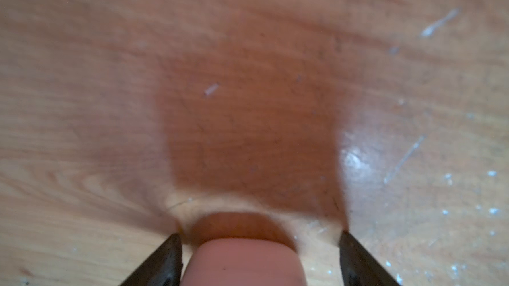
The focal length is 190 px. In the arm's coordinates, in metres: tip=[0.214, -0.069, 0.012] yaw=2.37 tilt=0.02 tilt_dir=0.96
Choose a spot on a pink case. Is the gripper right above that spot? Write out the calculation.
Pink case: at (243, 265)
Going straight down, the gripper lands at: (259, 243)
Offset right in the image ≈ -0.006 m
Offset up in the image ≈ 0.006 m (measured parallel to the ground, though from here the point appears below the landing spot)
Image right, in the arm's axes = (cos(yaw), sin(yaw)) = (cos(2.37), sin(2.37)) = (-0.717, 0.697)
Image up, in the arm's axes = (-sin(yaw), cos(yaw)) = (-0.697, -0.717)
Move = offset right × image right + offset up × image up = -0.006 × (-0.717, 0.697) + 0.006 × (-0.697, -0.717) = (0.000, -0.008) m
Goal = tip + move = (0.214, -0.069) + (0.000, -0.008) = (0.214, -0.077) m
Distance to move = √(0.000² + (-0.008)²) = 0.008 m
Lined up (within 0.02 m)? 0.008 < 0.02, so yes
